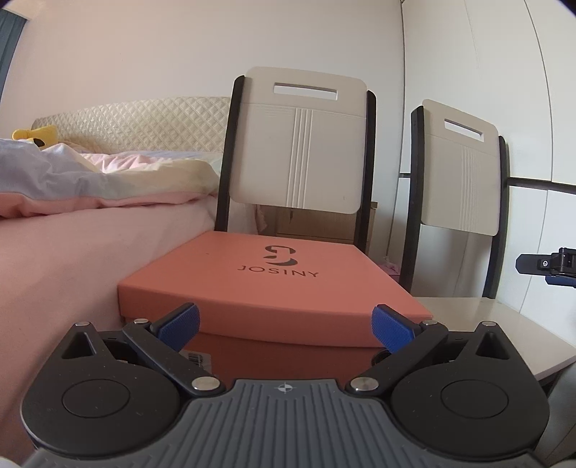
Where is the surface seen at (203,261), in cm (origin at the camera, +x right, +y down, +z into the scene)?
(-9.7, 2.4, 31.3)

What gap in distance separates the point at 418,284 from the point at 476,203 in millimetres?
625

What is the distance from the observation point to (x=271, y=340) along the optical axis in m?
0.215

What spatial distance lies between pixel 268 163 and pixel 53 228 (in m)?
0.438

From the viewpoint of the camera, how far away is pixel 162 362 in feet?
0.224

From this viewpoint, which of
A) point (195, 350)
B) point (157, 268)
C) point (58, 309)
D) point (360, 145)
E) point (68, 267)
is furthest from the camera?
point (360, 145)

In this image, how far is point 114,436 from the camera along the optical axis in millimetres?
35

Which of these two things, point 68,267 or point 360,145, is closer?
point 68,267

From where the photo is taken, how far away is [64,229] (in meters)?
0.231

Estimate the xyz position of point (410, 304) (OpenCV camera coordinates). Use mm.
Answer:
(125, 62, 241)

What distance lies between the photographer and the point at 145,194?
16.31 inches

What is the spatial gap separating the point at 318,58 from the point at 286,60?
183 mm

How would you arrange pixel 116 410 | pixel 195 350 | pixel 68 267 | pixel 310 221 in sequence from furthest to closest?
pixel 310 221 > pixel 195 350 > pixel 68 267 > pixel 116 410

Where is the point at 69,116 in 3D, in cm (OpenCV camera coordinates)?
(-140.6, -81.6, 119.1)

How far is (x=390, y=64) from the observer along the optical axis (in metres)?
1.270

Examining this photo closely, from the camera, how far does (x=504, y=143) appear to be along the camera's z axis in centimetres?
55.7

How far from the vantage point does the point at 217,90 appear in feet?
4.209

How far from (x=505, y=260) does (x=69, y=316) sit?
90.8 cm

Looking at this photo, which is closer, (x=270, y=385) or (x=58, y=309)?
(x=270, y=385)

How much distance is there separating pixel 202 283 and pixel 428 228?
3.663 ft

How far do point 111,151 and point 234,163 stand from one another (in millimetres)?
1137

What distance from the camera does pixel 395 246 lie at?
4.724 ft

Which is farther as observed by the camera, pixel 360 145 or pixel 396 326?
pixel 360 145
